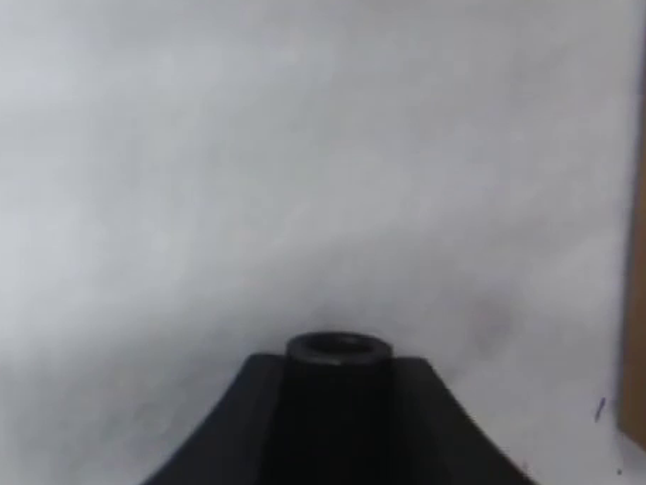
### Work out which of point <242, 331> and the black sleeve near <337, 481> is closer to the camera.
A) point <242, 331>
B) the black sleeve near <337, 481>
B)

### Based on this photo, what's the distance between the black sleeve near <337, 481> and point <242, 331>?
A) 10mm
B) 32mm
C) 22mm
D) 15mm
B)

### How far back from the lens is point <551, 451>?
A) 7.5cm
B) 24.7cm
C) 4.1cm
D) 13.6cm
D)

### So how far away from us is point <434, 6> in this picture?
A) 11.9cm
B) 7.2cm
A)

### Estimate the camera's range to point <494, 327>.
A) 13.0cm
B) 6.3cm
A)

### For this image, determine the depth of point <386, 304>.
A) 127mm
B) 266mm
A)

